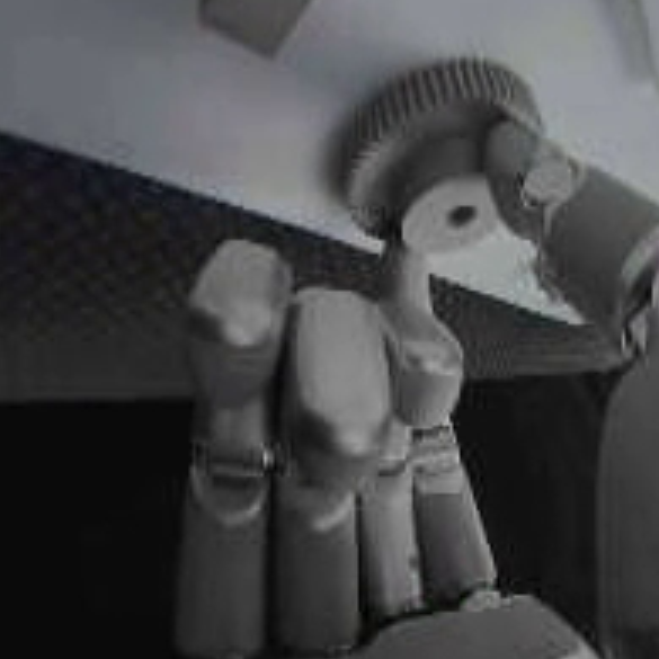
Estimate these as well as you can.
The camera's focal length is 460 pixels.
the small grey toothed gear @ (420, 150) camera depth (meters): 0.12
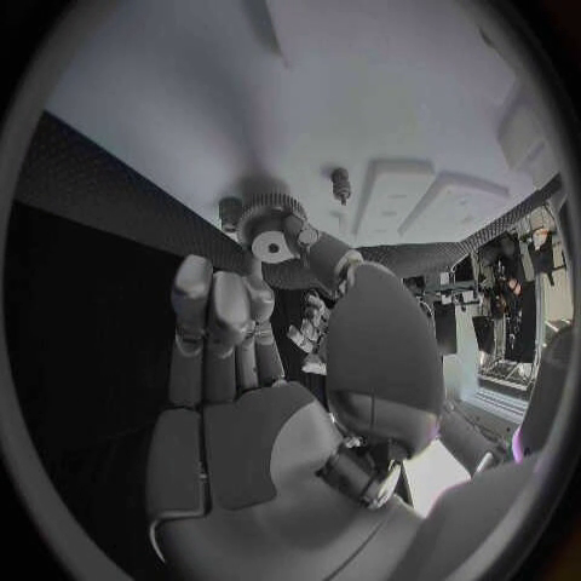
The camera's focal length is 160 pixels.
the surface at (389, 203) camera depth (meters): 0.12
